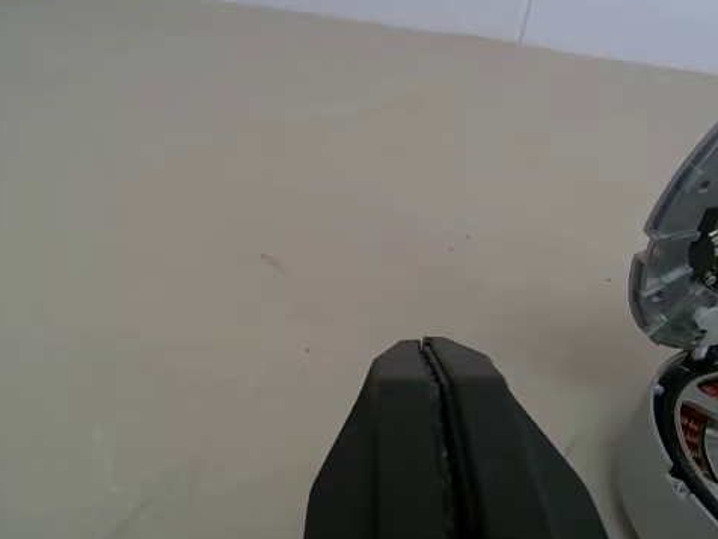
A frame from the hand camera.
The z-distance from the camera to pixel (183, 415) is 17.1 centimeters.
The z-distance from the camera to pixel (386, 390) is 7.5 centimeters.
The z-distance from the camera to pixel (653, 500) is 14.1 centimeters.
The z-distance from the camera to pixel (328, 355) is 20.0 centimeters.
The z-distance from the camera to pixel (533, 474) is 6.4 centimeters.
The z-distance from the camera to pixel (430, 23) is 65.7 centimeters.
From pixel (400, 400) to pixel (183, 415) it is 11.6 centimeters.
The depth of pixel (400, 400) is 7.3 centimeters.
